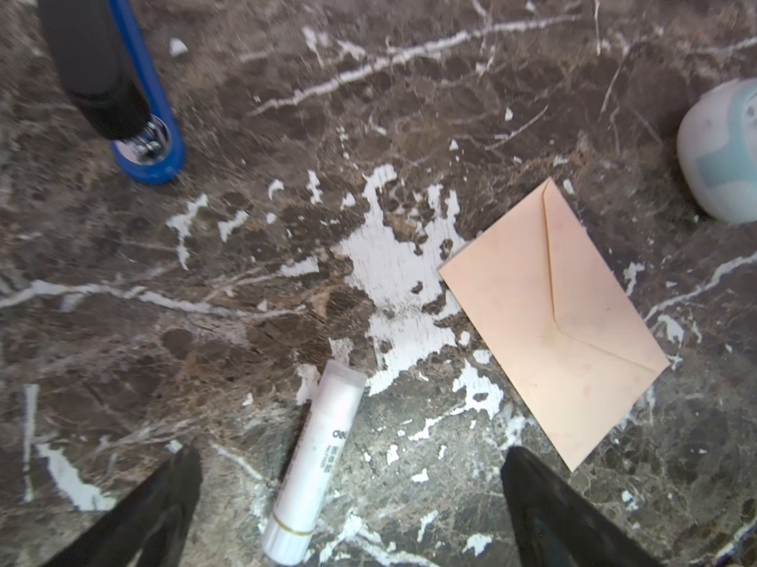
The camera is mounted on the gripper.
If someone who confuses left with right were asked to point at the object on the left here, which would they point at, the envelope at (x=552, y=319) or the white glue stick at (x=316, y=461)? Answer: the envelope
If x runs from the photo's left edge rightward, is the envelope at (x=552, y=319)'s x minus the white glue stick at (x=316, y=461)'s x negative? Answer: no
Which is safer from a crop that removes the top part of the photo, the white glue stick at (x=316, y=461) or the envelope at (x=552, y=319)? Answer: the white glue stick
